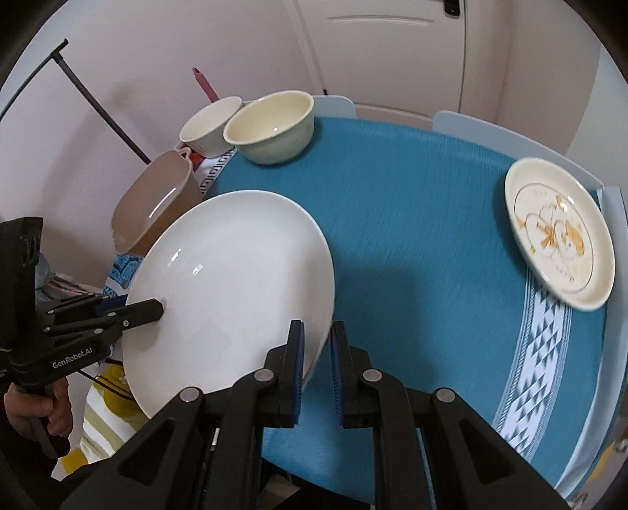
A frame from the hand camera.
Seen from the camera, the point at 317,159 lies at a depth of 26.2cm.
The straight-line distance between the point at 251,259 and the point at 487,238 is 20.7cm.
Seen from the camera, the point at 142,163 lies at a depth of 56.1cm.
The estimated distance from the point at 317,159 to the point at 142,163 is 64.7cm.
